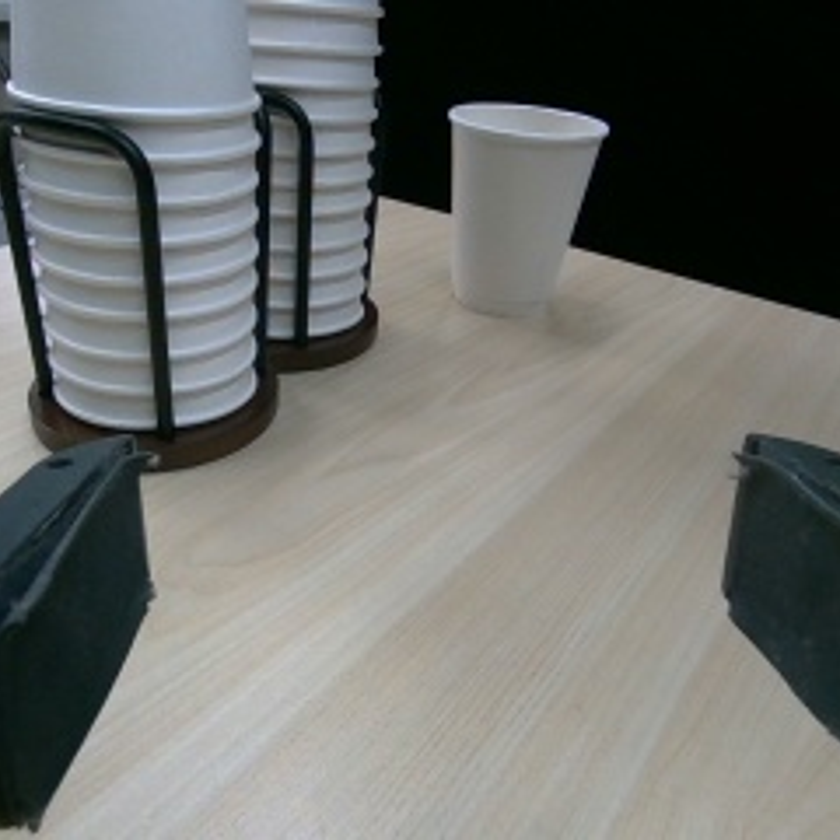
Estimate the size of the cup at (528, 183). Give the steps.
Physical size ≈ 12.6 cm
Edge pixels: (528, 106), (528, 313)
Size in the image = 313 - 106 = 207 px
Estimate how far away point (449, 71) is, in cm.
77.5
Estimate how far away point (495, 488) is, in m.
0.307
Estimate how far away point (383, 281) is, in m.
0.498
